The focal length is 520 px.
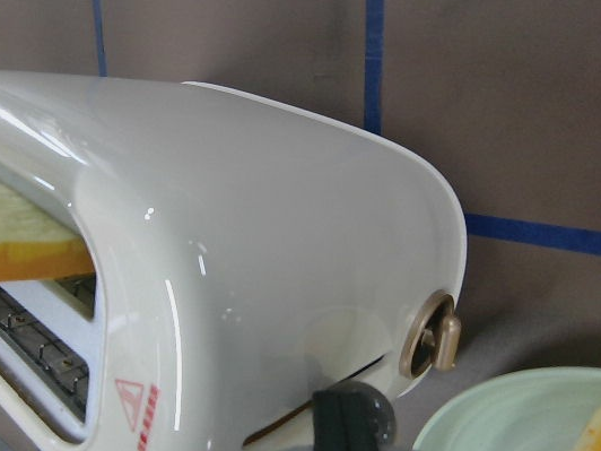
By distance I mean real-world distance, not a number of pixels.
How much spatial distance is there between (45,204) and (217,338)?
83mm

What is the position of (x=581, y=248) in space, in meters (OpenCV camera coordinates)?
(0.118, 0.010, 0.218)

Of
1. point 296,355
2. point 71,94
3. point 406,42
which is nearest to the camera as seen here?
point 296,355

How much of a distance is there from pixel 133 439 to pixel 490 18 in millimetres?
211

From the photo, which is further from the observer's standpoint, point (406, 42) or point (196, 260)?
point (406, 42)

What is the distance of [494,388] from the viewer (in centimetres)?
22.9

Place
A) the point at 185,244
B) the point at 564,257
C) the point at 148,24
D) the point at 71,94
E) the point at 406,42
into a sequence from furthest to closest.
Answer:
1. the point at 148,24
2. the point at 406,42
3. the point at 564,257
4. the point at 71,94
5. the point at 185,244

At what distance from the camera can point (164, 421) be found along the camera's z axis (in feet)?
0.446

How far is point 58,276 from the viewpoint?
0.166 m

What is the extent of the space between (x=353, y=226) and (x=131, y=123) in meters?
0.078

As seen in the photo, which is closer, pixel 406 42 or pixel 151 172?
pixel 151 172

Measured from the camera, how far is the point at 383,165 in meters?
0.200

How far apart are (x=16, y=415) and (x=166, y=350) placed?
114mm

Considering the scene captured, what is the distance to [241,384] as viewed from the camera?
0.443ft

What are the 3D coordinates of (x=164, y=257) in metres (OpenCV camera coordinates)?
(-0.033, 0.008, 0.126)

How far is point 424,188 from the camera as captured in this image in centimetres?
21.4

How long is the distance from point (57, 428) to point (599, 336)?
0.721 feet

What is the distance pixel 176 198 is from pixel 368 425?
78mm

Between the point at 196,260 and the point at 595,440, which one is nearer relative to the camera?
the point at 196,260

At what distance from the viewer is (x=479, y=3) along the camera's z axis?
0.225 metres

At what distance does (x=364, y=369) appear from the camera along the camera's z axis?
0.185 m

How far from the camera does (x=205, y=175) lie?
14.7 centimetres

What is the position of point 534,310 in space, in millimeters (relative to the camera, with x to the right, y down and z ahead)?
(107, 39, 236)
